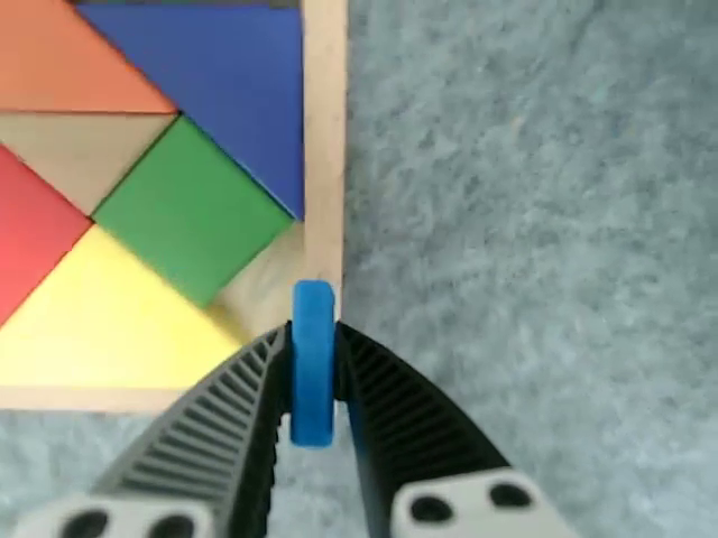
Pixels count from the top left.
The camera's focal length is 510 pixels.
Operator: Depth of the orange triangle @ 79,67 from the viewer?
Robot: ~11.1 cm
Operator: the green square how wide
Robot: ~3.4 cm
Operator: depth check: the square wooden tray vs the yellow triangle @ 102,325, which is farther
Robot: The yellow triangle
